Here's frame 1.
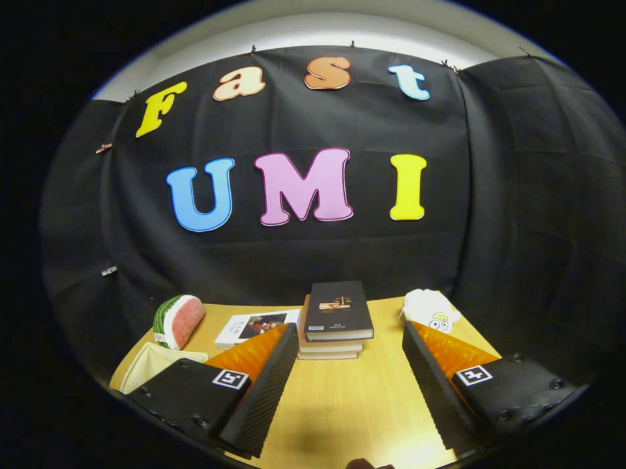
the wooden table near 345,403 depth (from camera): 31 centimetres
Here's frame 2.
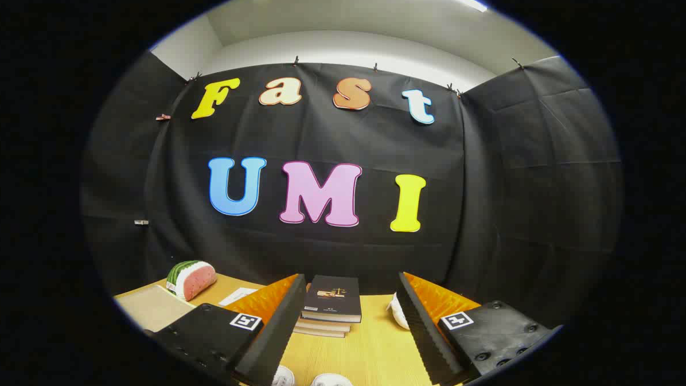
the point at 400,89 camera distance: 94 centimetres
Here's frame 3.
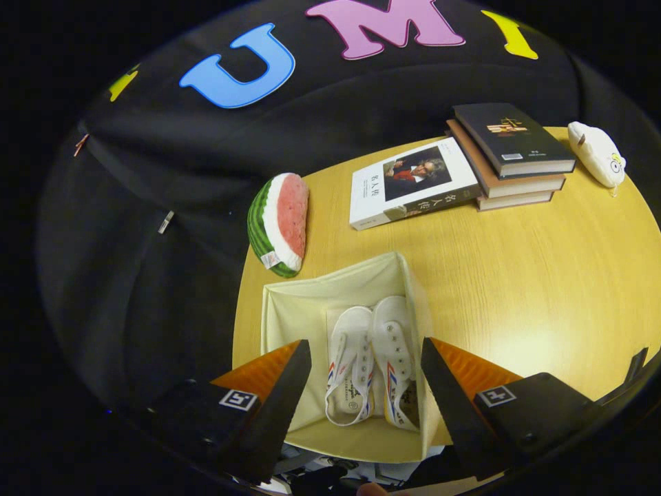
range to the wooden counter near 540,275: 25 centimetres
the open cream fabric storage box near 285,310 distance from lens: 33 centimetres
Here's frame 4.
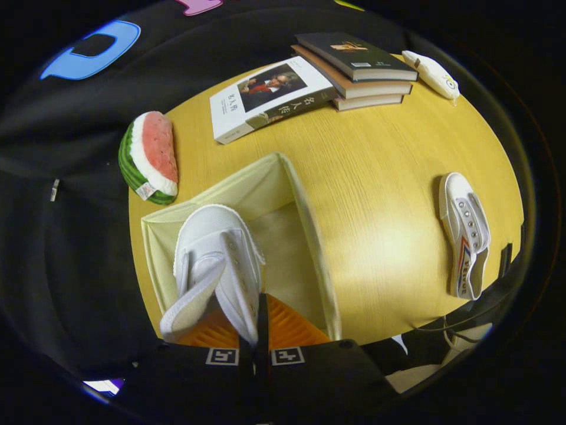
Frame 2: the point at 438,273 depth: 86 centimetres
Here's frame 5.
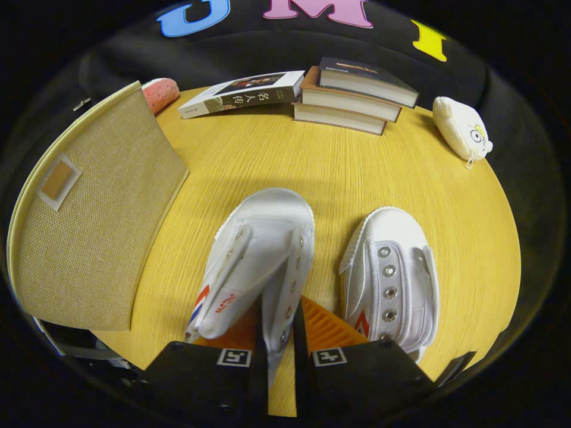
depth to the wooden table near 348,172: 25 centimetres
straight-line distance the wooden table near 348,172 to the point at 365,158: 5 centimetres
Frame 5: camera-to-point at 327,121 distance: 31 centimetres
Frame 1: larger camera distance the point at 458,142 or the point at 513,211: the point at 458,142
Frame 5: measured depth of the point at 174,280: 18 centimetres
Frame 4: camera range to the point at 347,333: 28 centimetres
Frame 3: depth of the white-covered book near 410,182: 40 centimetres
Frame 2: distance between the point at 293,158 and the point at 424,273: 95 centimetres
